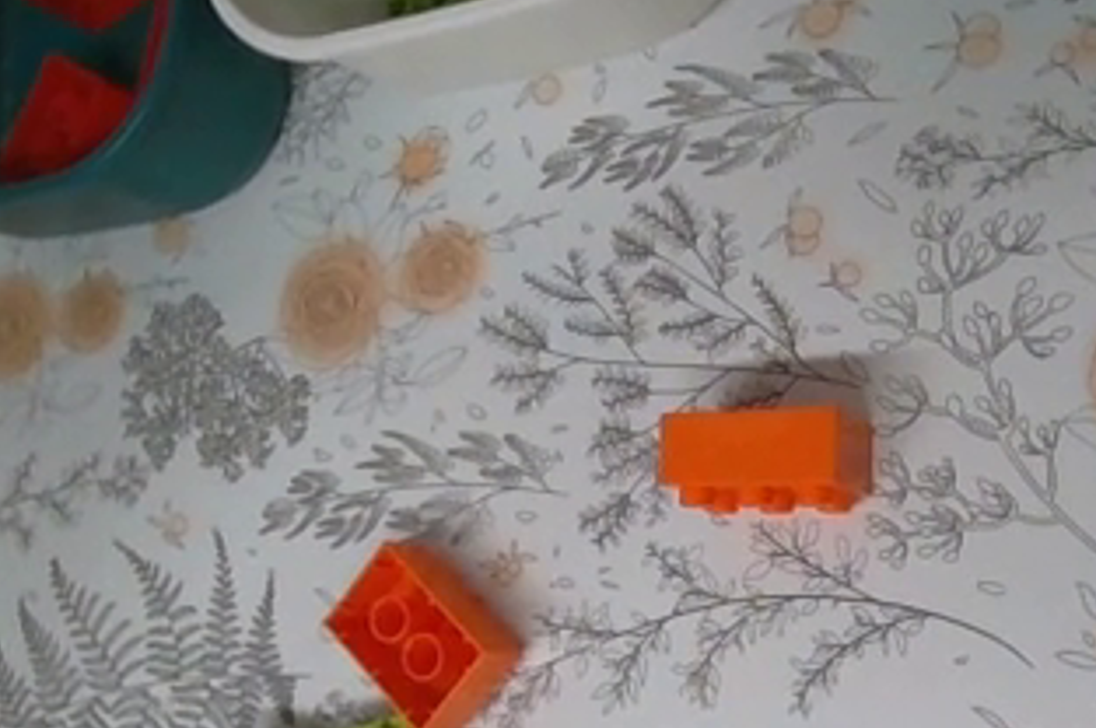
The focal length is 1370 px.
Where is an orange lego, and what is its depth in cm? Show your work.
Pixel: (414, 628)
Opposite edges: (364, 575), (484, 702)
Size in the image = sqrt((484 - 364)^2 + (702 - 575)^2) = 175 px
Physical size: about 5.1 cm
Distance = focal length * physical size / size in the image = 1370 * 5.1 / 175 = 39.9 cm
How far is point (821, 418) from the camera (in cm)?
33.7
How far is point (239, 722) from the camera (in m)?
0.43
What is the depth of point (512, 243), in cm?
41.8
